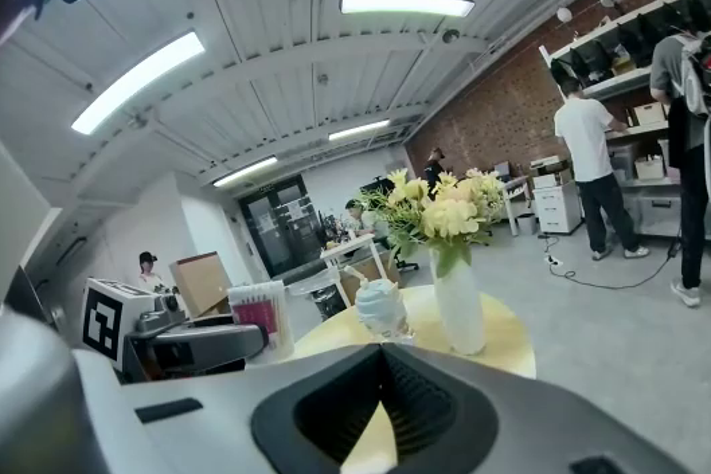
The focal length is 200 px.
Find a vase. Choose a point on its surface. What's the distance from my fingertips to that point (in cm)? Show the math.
Where the fingertips would meet: at (368, 341), depth ~ 10.7 cm
Vase: at (457, 293), depth ~ 28.8 cm
Forward = object depth - fingertip depth = 28.8 - 10.7 = 18.1 cm
Right of the fingertips ~ 12.0 cm
Down from the fingertips ~ 1.7 cm
Distance = sqrt(forward**2 + right**2 + down**2) = sqrt(18.1**2 + 12.0**2 + 1.7**2) = 21.8 cm
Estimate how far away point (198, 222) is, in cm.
270.9
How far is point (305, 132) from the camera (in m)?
3.417
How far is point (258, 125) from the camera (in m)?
2.597
